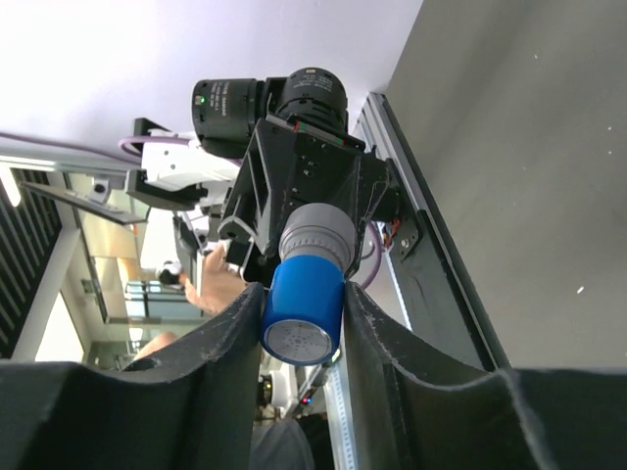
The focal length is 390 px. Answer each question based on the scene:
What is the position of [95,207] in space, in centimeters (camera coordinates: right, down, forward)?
(-48.3, -6.9, 84.5)

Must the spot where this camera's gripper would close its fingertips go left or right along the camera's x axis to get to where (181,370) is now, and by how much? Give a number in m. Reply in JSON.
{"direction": "left", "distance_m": 0.019}

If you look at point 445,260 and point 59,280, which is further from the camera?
point 59,280

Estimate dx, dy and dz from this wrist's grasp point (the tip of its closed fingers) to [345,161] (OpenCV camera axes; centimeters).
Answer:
(2.2, -6.5, 7.6)

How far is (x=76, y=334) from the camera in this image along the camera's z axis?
452.9 centimetres

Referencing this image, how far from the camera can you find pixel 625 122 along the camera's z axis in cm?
31.7

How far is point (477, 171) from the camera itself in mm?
495

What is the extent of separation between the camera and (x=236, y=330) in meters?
0.094

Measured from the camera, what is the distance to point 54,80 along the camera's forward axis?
749 mm

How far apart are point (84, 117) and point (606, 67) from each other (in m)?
0.896

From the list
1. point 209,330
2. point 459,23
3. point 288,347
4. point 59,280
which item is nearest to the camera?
point 209,330

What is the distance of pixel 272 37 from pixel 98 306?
4623 millimetres

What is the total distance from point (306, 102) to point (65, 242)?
4757 mm

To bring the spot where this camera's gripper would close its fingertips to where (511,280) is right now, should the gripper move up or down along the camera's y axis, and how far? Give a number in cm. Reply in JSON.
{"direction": "down", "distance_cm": 2.7}

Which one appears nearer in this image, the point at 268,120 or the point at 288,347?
the point at 288,347

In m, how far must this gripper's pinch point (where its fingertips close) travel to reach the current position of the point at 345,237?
0.027

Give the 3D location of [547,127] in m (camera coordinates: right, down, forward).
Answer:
(0.241, -0.114, 0.392)

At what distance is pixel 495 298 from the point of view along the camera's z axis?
1.475ft

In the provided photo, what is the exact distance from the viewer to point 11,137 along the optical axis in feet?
2.727

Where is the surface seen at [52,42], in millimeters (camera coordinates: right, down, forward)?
(-479, -359, 696)

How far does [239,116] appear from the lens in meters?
0.301

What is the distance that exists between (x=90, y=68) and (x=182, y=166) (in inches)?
19.63

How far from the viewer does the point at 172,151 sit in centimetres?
42.4

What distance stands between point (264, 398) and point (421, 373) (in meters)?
1.323

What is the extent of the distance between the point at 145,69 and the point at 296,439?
96.2 centimetres

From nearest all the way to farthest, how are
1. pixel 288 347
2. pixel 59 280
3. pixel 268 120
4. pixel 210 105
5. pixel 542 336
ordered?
1. pixel 288 347
2. pixel 268 120
3. pixel 210 105
4. pixel 542 336
5. pixel 59 280

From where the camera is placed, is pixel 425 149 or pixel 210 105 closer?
pixel 210 105
